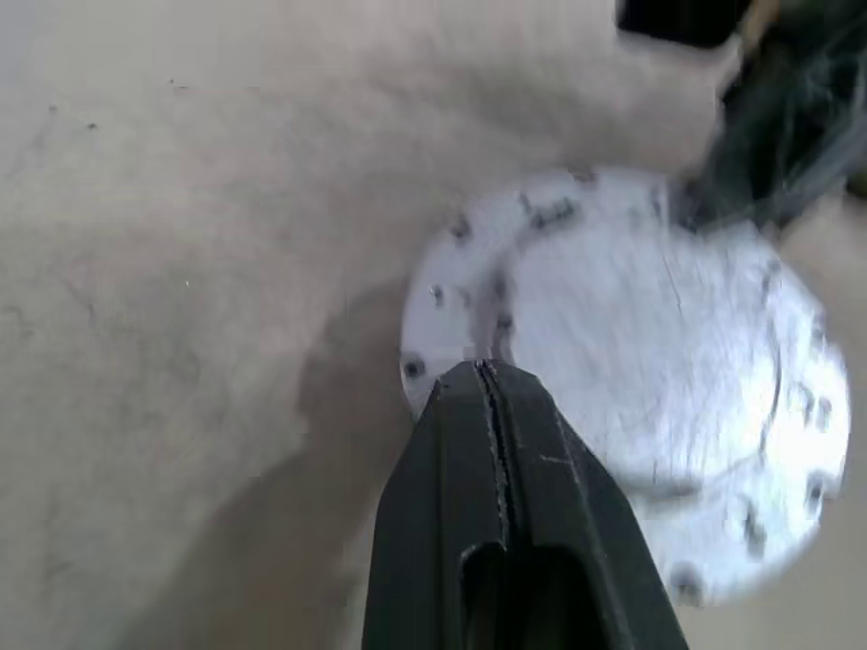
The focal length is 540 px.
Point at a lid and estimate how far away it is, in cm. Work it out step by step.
Location: (650, 366)
Edges: (449, 227), (832, 496)
Size in pixels = √((832 - 449)² + (496 - 227)²) = 468 px
Physical size ≈ 9.7 cm
Depth = focal length × physical size / size in pixels = 540 × 9.7 / 468 = 11.2 cm
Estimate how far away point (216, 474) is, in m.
0.117
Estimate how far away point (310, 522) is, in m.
0.115
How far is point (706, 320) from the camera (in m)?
0.112
